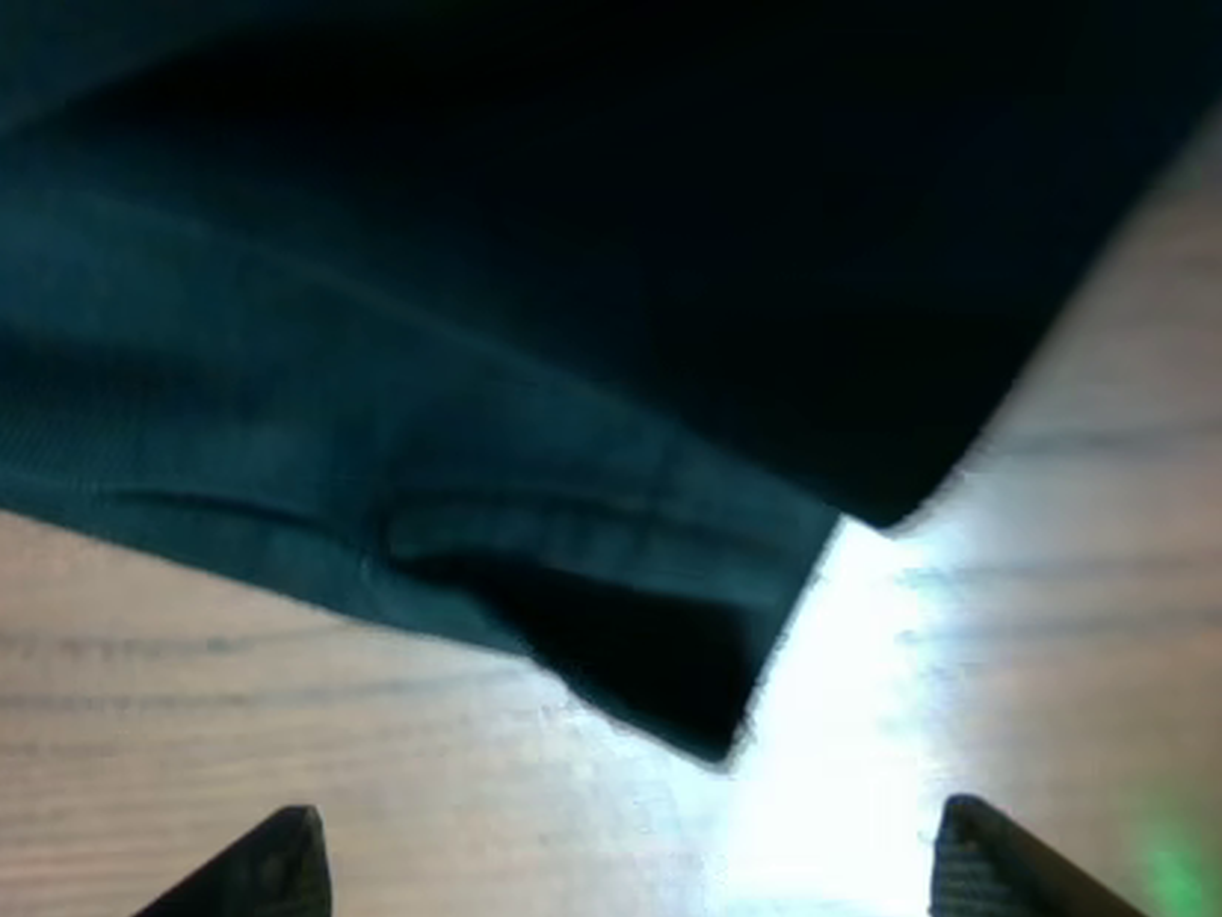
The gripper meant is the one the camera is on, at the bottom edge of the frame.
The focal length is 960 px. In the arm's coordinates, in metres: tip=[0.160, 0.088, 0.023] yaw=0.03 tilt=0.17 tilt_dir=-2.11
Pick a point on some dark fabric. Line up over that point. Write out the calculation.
Dark fabric: pixel (445, 309)
Where the gripper would land: (653, 625)
Error right in the picture ≈ -0.024 m
Error up in the picture ≈ 0.043 m
Picture right, in the arm's axes = (cos(yaw), sin(yaw)) = (cos(0.03), sin(0.03)) = (1.000, 0.030)
Picture up, in the arm's axes = (-sin(yaw), cos(yaw)) = (-0.030, 1.000)
Move = error right · picture right + error up · picture up = -0.024 · (1.000, 0.030) + 0.043 · (-0.030, 1.000) = (-0.025, 0.042) m
Target = tip + move = (0.160, 0.088) + (-0.025, 0.042) = (0.135, 0.130) m
Length of the move = √((-0.025)² + 0.042²) = 0.049 m
Lined up already (within 0.02 m)? 0.049 ≥ 0.02, so no
